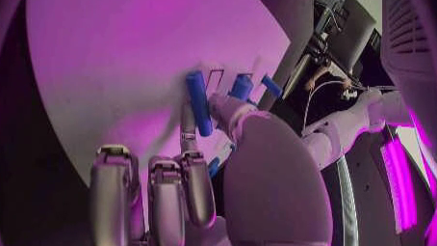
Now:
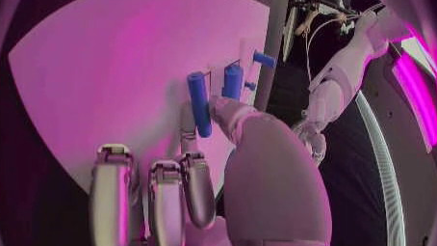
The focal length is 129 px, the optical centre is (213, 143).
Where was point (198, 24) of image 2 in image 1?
[227, 17]
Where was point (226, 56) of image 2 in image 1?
[240, 64]
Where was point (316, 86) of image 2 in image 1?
[308, 133]
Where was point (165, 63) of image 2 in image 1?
[185, 34]
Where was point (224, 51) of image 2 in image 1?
[240, 58]
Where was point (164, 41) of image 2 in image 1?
[192, 12]
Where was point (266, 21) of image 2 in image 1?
[282, 52]
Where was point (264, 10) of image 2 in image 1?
[285, 39]
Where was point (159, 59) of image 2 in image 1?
[181, 26]
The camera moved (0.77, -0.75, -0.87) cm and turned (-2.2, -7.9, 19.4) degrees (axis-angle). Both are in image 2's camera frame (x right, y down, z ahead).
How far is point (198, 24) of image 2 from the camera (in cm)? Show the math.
Match in image 1: (227, 17)
Lens distortion: too large to triangulate
Depth: about 9.8 cm
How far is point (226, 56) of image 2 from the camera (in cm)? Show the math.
Match in image 1: (240, 64)
Lens distortion: too large to triangulate
Depth: about 15.2 cm
